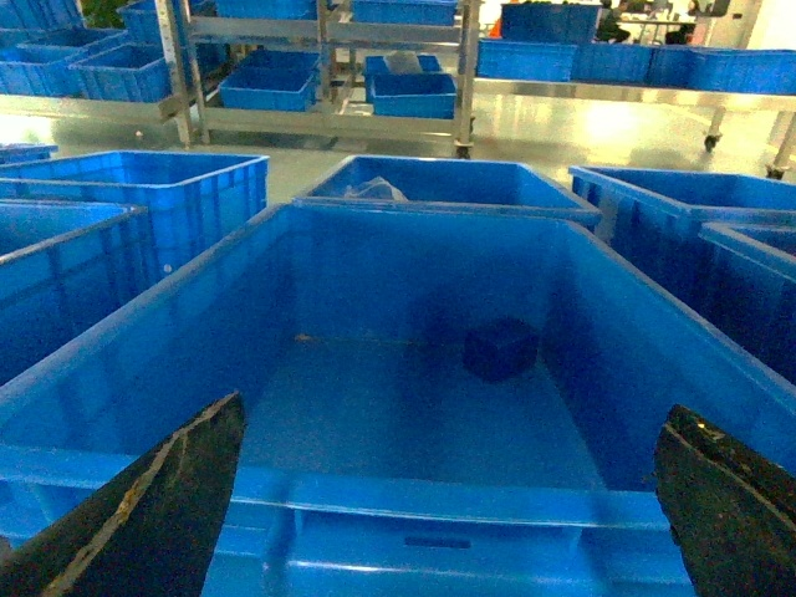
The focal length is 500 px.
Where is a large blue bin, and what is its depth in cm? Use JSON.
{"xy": [506, 189], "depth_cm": 96.5}
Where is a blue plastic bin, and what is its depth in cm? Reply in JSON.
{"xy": [200, 195], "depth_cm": 70.0}
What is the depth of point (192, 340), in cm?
32.4
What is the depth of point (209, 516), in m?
0.089
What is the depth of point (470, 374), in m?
0.526
